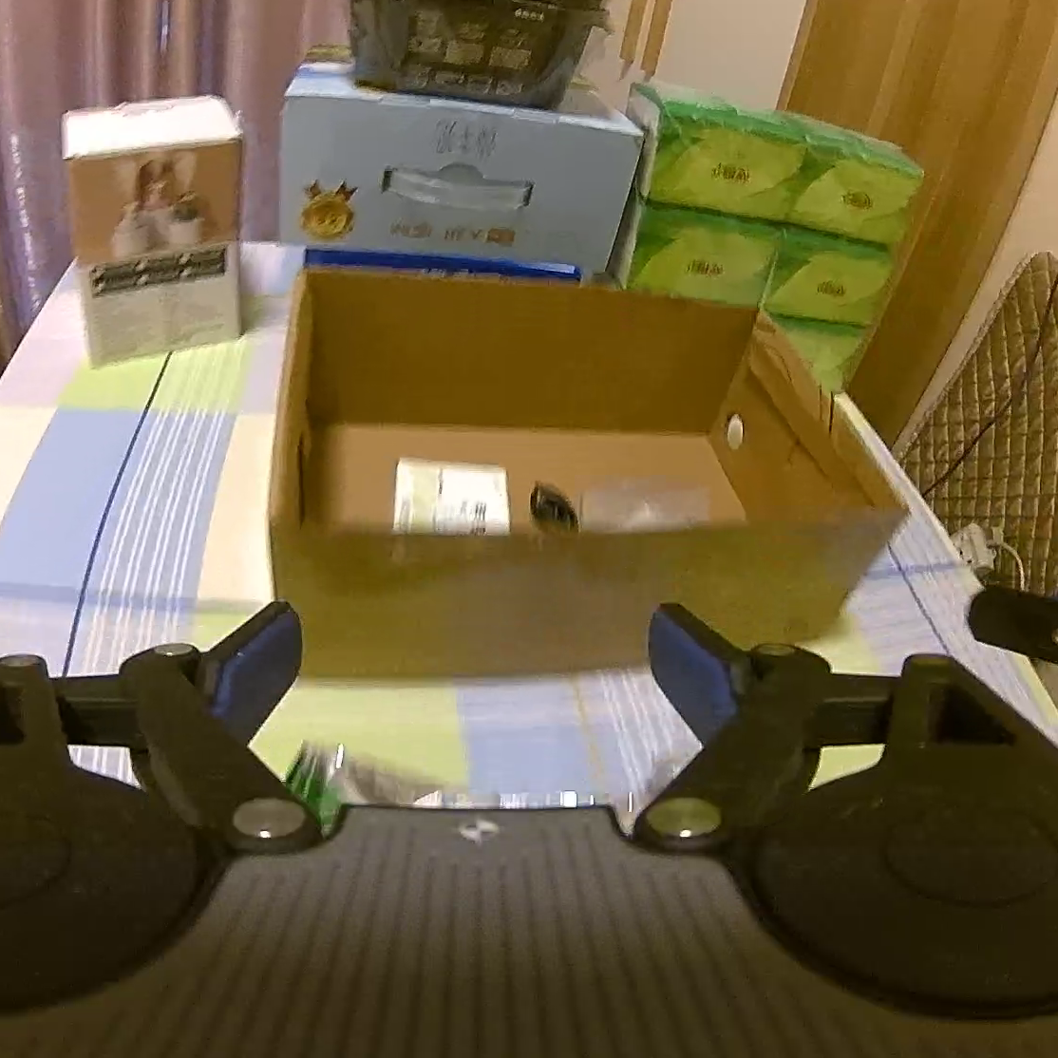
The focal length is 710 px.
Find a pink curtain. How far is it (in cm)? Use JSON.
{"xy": [103, 8], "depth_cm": 113.0}
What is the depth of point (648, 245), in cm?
57.3
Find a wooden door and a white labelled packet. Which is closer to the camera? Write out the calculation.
Wooden door: at (958, 74), depth ≈ 69.5 cm
White labelled packet: at (449, 493), depth ≈ 47.0 cm
Compare the depths: 47.0 < 69.5
Closer to the camera: white labelled packet
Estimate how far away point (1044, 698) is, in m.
0.415
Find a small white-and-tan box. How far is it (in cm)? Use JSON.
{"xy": [157, 226], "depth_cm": 49.2}
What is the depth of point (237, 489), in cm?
47.4
